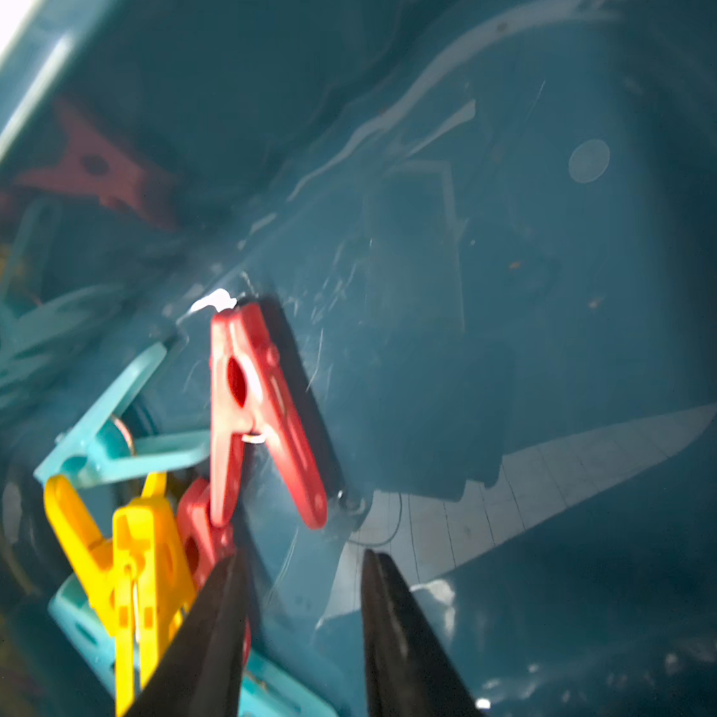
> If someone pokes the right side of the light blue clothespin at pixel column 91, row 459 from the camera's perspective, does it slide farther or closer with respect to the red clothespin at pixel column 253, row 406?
farther
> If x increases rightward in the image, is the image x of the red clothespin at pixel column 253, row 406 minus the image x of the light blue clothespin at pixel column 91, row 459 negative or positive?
positive
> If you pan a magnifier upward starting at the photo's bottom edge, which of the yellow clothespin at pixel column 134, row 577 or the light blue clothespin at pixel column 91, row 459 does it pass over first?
the yellow clothespin
